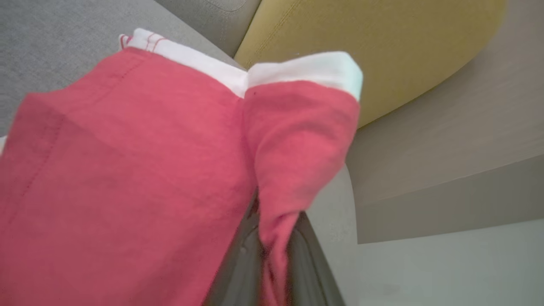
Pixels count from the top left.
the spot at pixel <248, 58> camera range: 402 millimetres
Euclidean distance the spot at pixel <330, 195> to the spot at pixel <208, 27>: 385 millimetres
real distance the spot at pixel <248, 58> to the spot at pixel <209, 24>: 96 millimetres
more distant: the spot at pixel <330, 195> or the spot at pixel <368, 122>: the spot at pixel <368, 122>
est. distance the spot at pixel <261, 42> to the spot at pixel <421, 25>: 246 millimetres
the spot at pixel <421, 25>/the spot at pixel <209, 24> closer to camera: the spot at pixel <421, 25>
